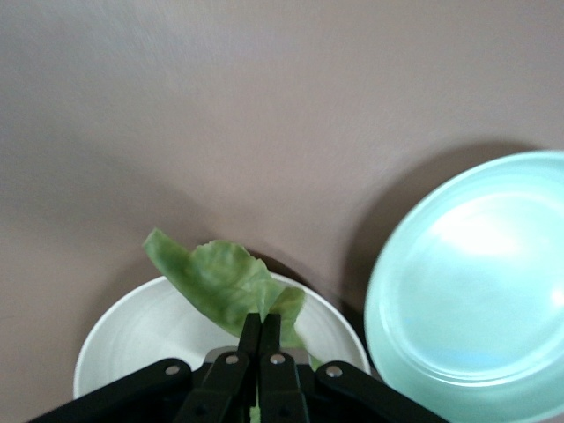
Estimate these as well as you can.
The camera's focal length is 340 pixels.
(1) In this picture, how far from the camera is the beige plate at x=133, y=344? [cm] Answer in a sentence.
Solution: The beige plate at x=133, y=344 is at a depth of 23.3 centimetres.
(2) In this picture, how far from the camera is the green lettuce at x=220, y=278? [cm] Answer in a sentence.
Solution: The green lettuce at x=220, y=278 is at a depth of 16.6 centimetres.
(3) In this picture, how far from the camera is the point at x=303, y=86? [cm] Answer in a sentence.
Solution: The point at x=303, y=86 is at a depth of 20.7 centimetres.
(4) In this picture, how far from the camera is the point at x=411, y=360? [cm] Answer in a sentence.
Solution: The point at x=411, y=360 is at a depth of 24.3 centimetres.
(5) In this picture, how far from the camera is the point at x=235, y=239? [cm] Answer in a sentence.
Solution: The point at x=235, y=239 is at a depth of 23.0 centimetres.
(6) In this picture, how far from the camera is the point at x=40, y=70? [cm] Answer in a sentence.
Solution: The point at x=40, y=70 is at a depth of 19.8 centimetres.
